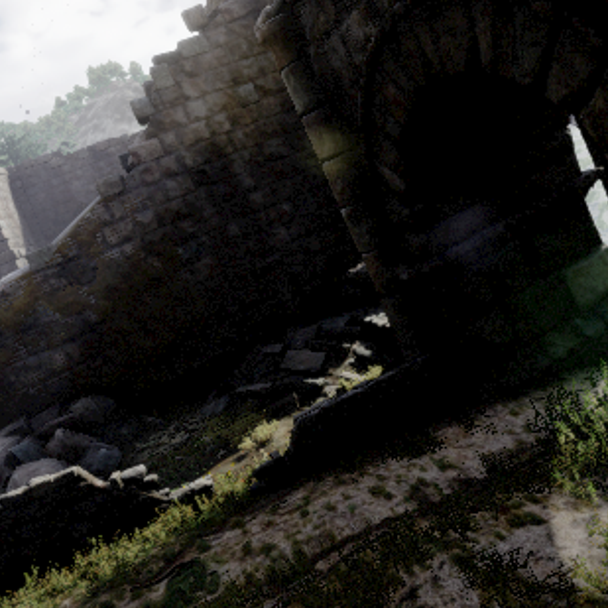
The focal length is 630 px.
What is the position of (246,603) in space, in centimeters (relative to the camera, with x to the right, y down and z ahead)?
(-37, 217, 536)

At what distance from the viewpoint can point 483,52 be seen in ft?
14.5

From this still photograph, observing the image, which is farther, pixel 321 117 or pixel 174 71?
pixel 174 71

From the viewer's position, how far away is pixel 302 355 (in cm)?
1085

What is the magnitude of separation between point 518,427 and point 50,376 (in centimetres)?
867

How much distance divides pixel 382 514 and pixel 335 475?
1041 millimetres

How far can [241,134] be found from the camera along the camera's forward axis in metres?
12.3

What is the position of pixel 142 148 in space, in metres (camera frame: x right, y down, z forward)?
(-2.98, -3.02, 12.07)

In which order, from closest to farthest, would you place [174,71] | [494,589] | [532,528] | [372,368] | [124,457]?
[494,589]
[532,528]
[372,368]
[124,457]
[174,71]

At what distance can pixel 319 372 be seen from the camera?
1053 centimetres

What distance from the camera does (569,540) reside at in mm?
4622

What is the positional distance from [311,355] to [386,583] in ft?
19.6

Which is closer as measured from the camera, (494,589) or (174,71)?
(494,589)

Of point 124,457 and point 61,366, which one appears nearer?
point 124,457

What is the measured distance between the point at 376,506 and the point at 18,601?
3329 millimetres

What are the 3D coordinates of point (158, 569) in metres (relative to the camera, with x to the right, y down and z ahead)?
(-1.20, 2.23, 6.29)

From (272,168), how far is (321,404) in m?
6.47

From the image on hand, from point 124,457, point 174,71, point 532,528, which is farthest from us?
point 174,71

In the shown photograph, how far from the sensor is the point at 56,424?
1138cm

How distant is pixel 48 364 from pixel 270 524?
725 cm

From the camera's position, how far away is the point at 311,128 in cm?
770

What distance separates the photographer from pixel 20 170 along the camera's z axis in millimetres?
30138

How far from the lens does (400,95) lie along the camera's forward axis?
5899mm
